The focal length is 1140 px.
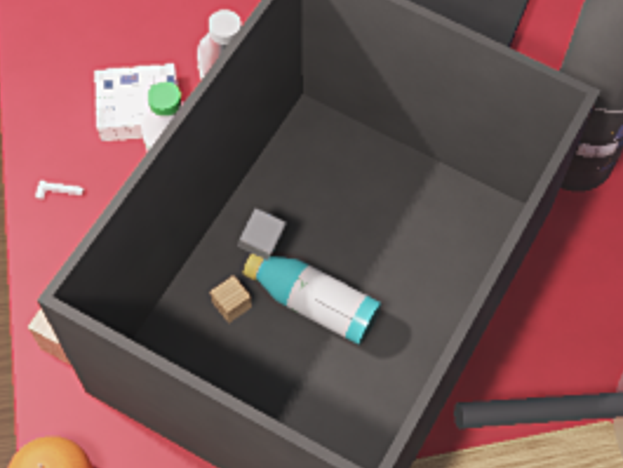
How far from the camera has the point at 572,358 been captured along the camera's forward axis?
1.101m

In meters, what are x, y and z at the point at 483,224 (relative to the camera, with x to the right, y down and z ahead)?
(0.176, -0.010, 1.161)

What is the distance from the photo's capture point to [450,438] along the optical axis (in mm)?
1064

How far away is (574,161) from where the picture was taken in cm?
113.4

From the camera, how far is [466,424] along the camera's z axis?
3.032ft

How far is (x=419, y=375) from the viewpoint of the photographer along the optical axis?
1087mm

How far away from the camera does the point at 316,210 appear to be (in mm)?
1167

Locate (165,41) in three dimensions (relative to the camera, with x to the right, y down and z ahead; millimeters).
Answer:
(-159, -211, 1266)

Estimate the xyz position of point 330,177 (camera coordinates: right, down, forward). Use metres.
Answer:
(0.020, -0.058, 1.184)

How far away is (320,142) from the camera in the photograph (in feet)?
3.947

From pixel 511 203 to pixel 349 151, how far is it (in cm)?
17.7

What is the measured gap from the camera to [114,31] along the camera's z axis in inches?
50.02

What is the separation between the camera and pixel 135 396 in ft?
3.218
